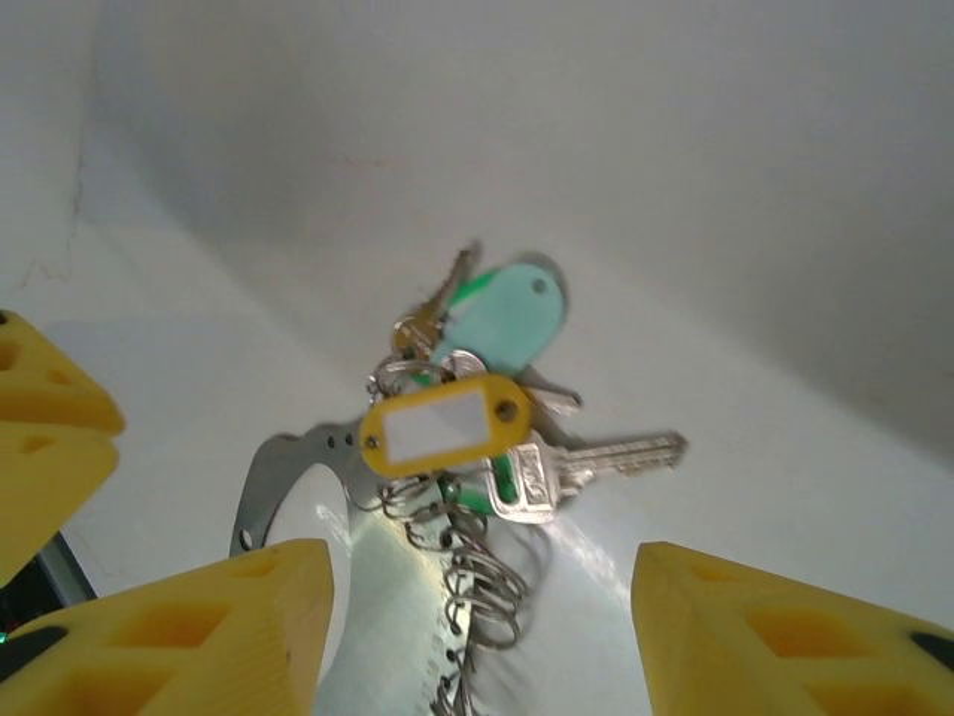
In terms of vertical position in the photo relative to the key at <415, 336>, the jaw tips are further down.
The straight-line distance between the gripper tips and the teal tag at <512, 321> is 77 millimetres.
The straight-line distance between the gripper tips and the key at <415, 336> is 93 millimetres.
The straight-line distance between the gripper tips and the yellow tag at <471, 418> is 63 millimetres.
